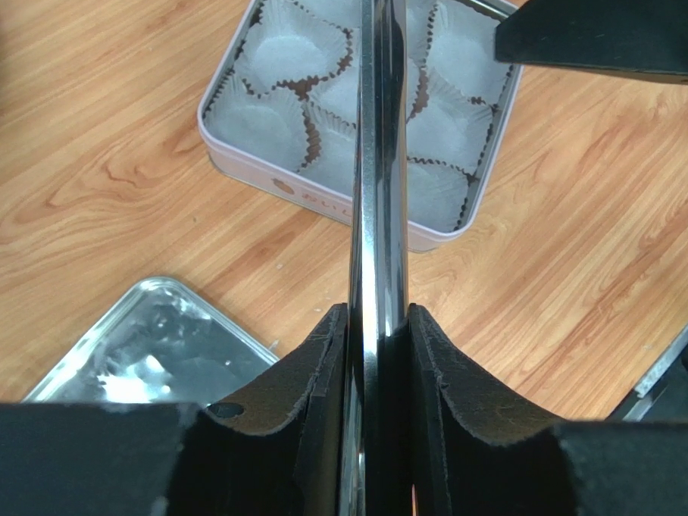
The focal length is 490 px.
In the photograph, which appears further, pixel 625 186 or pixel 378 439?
pixel 625 186

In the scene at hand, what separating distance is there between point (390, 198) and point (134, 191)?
0.261 metres

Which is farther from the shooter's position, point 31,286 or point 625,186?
point 625,186

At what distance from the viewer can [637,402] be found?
372 mm

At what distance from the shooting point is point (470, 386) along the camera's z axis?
0.280ft

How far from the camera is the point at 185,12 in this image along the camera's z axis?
0.362m

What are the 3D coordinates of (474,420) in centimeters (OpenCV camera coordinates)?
(1.9, 2.3, 6.8)

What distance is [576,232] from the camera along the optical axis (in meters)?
0.386

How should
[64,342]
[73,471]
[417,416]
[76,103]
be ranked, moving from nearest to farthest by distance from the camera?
[73,471] → [417,416] → [64,342] → [76,103]

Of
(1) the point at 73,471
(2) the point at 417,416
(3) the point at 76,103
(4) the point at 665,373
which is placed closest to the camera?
(1) the point at 73,471

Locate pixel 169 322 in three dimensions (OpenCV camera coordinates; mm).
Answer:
(-112, 42, 328)

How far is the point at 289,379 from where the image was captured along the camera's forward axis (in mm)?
90

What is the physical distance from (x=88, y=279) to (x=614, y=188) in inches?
15.90

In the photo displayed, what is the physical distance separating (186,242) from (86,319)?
0.077m

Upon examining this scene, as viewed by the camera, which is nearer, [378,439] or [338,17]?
[378,439]

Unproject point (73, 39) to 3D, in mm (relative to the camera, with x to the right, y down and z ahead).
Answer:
(-184, -150, 347)

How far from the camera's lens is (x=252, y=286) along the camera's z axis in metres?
0.342

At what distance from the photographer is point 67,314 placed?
0.322 m

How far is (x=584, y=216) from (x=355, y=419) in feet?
1.125

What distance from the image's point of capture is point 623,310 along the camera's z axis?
1.254 feet

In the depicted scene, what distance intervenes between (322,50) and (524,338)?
25.6 centimetres

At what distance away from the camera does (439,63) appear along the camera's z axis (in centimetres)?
35.0

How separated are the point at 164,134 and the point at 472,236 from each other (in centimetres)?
23.3
